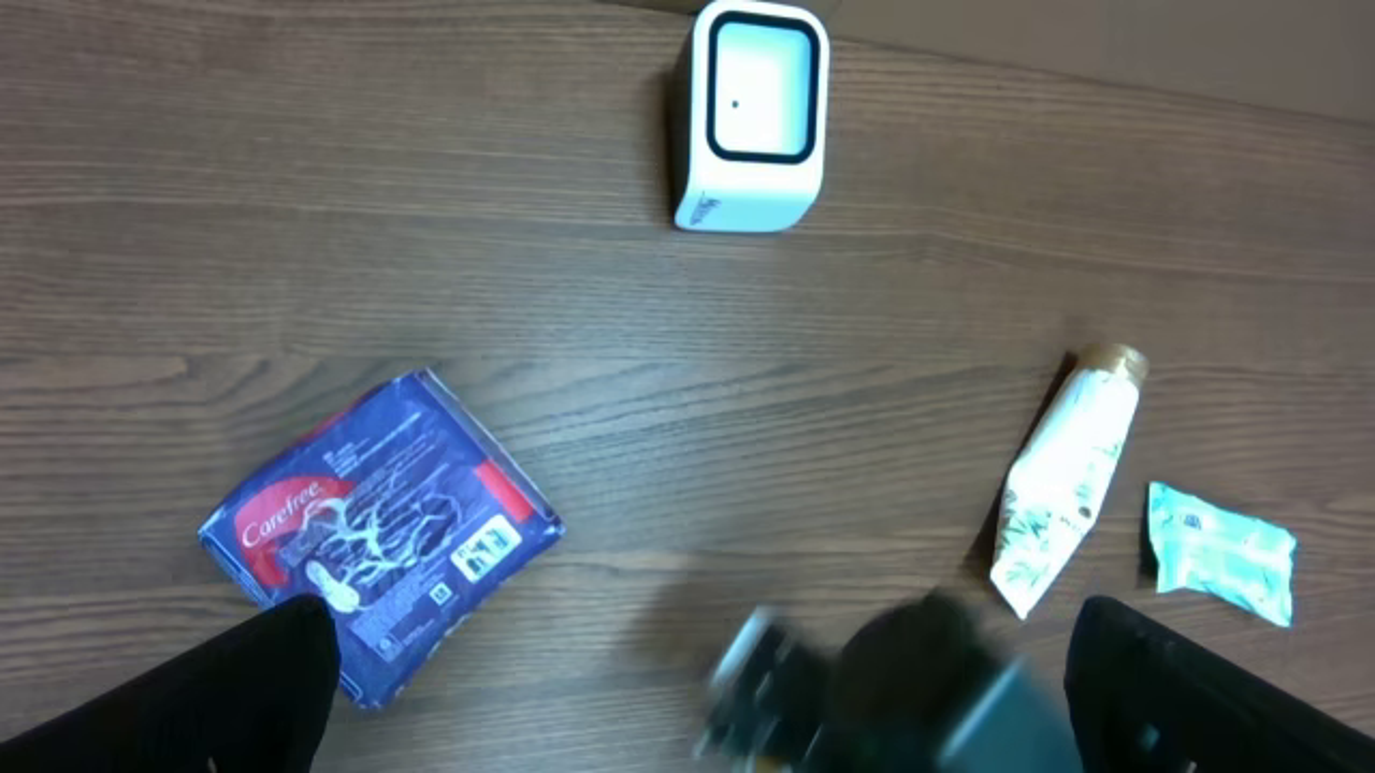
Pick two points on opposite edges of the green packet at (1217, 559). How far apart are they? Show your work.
Real span ~ 6.7 cm
Opposite edges: (1209, 592), (1231, 513)
Apparent span = sqrt((1231 - 1209)**2 + (592 - 513)**2) = 82 px
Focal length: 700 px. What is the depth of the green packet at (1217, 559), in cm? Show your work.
Depth = focal length * real span / apparent span = 700 * 6.7 / 82 = 57.2 cm
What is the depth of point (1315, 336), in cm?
65.4
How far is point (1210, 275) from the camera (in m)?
0.624
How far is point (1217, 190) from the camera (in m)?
0.643
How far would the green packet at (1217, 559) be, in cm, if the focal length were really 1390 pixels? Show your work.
Depth = focal length * real span / apparent span = 1390 * 6.7 / 82 = 113.6 cm
